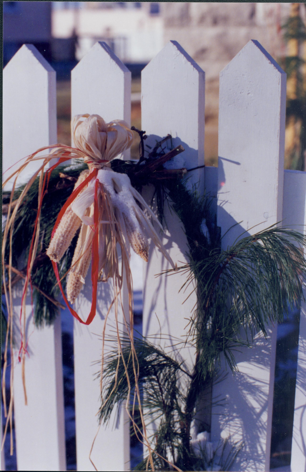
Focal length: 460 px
Looking at the picture, what's the actual width of the dried corn cob located at (80, 262)?
1.0 inches.
How far should the jaws open to grab the shriveled corn ear located at (65, 228)?
1.1 inches.
How long is the dried corn cob located at (80, 262), as best you can tell?
5.6 inches.
